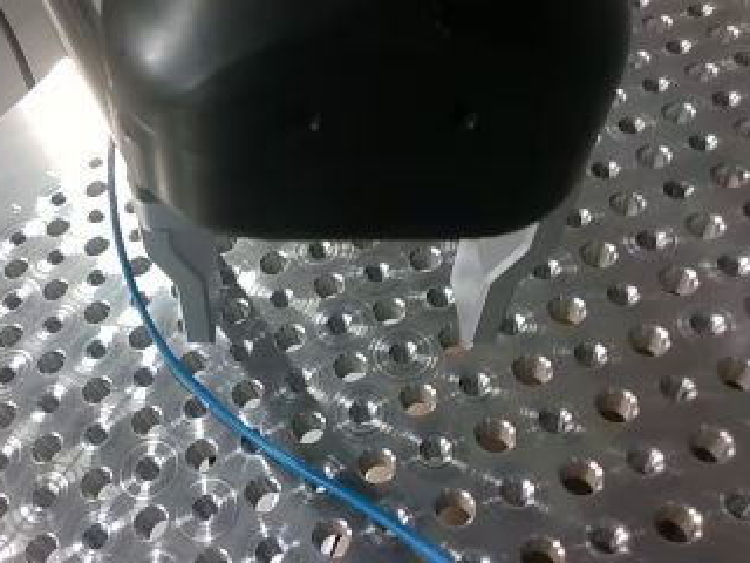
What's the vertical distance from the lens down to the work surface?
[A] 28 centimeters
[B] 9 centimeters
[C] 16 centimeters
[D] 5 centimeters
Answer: [C] 16 centimeters
